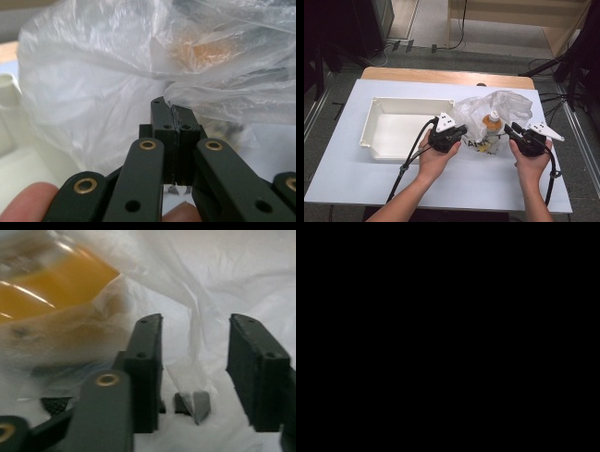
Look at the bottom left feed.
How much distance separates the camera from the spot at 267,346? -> The spot at 267,346 sits about 7.6cm away.
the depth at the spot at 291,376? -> That's 6.8cm.
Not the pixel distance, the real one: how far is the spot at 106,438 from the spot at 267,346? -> Estimated: 5.1cm.
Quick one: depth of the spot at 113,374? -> The depth is 7.5cm.
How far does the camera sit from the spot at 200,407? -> 19.8cm, roughly.
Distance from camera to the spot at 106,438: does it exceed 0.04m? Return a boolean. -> true
